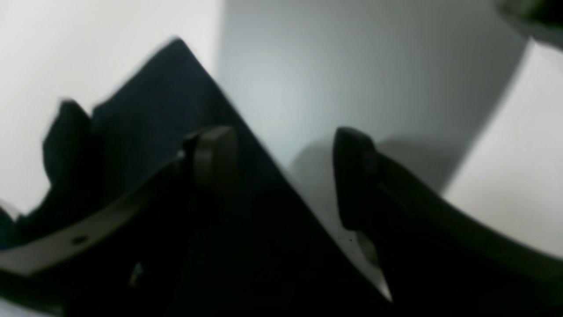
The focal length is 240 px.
Can you tell how far the T-shirt at pixel [177, 109] is from the camera? 17.1 cm.
What's the range from the camera to the point at [361, 48]? 16.1 cm.
Who's farther from the camera here, the point at [300, 86] or the point at [97, 35]? The point at [97, 35].
the point at [31, 178] or the point at [374, 70] nearer to camera The point at [374, 70].
How far do you reckon the point at [31, 178] is from the T-shirt at pixel [177, 109]? 16.6 cm.
Depth estimate for the point at [333, 64], please. 16.5 cm.
how far between the point at [508, 95] and the point at [333, 64] 10.4 cm.
